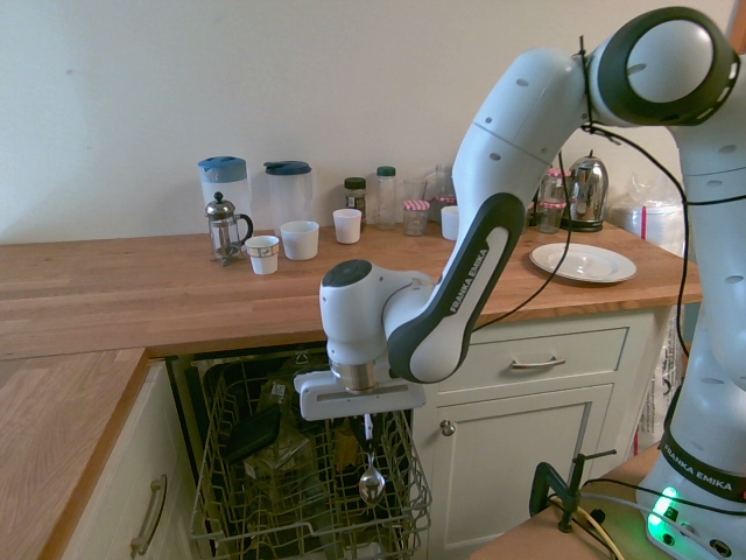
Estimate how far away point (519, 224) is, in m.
0.536
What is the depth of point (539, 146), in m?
0.526
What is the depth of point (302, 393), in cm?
71.1
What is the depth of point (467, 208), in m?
0.546
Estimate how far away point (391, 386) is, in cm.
71.9
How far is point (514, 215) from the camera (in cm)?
53.0
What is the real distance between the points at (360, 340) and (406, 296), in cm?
8.7
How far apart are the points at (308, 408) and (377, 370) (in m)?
0.139
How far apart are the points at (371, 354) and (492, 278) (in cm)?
21.1
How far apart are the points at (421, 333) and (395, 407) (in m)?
0.228
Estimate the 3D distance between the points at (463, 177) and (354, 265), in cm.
18.5
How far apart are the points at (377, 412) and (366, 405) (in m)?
0.029
